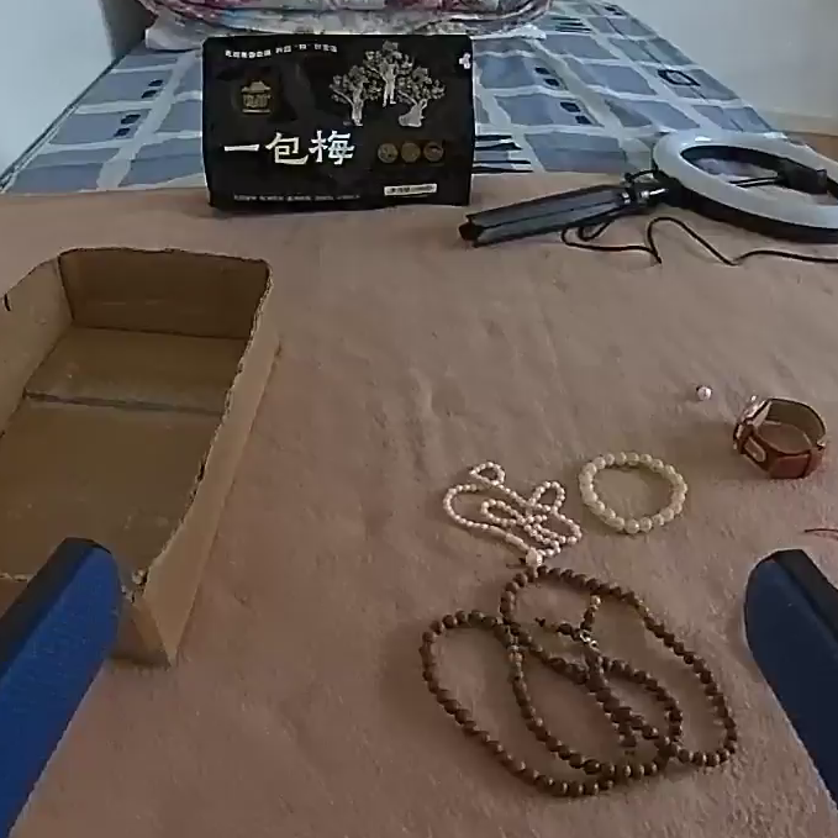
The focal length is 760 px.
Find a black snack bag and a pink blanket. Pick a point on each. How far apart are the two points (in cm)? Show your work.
Black snack bag: at (309, 121), depth ≈ 63.3 cm
Pink blanket: at (268, 817), depth ≈ 25.5 cm
Gap in the image plane ≈ 37.8 cm
Depth gap = 63.3 - 25.5 = 37.8 cm
Straight-line distance = sqrt(gap in the image plane^2 + depth gap^2) = sqrt(37.8^2 + 37.8^2) = 53.5 cm
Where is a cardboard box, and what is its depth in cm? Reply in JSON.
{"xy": [96, 405], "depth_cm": 44.1}
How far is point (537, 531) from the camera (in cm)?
38.1
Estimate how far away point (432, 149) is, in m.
0.656
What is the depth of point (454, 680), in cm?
31.1
